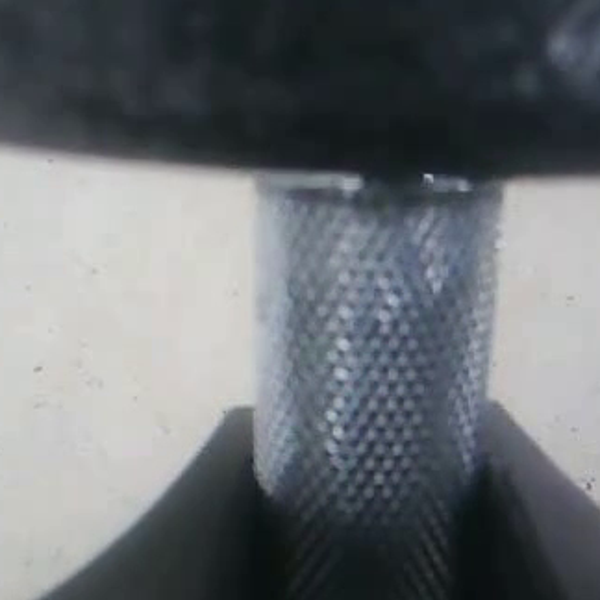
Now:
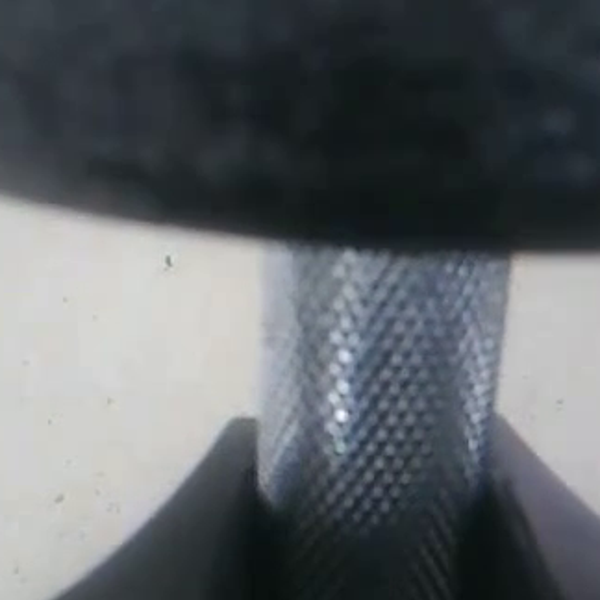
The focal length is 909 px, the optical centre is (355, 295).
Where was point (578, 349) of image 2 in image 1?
[592, 261]
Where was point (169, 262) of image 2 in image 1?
hidden
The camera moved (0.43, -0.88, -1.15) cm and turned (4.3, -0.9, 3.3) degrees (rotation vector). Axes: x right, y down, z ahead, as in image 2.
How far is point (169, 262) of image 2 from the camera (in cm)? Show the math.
Same point in image 1: hidden, so can't triangulate
Depth: about 28.2 cm
